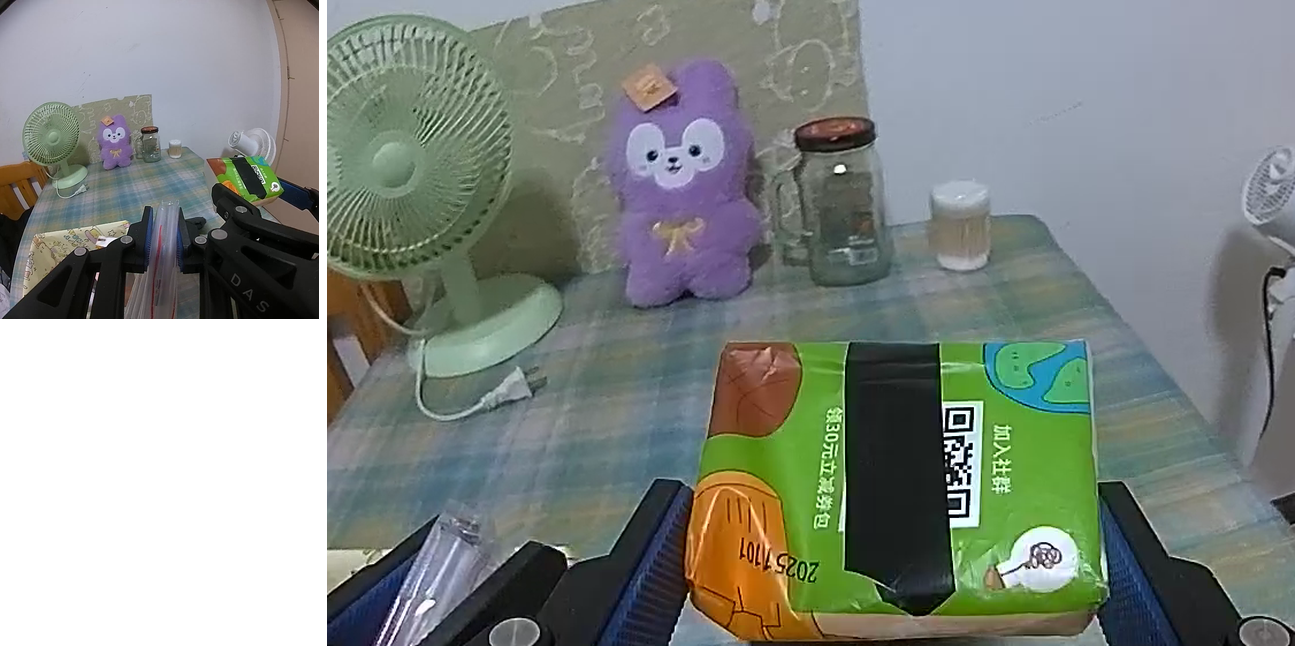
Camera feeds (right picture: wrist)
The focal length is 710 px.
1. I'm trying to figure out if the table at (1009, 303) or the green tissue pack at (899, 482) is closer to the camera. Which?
green tissue pack
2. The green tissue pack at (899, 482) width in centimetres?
6.8
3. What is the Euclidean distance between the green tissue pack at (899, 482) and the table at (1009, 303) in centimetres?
49.4
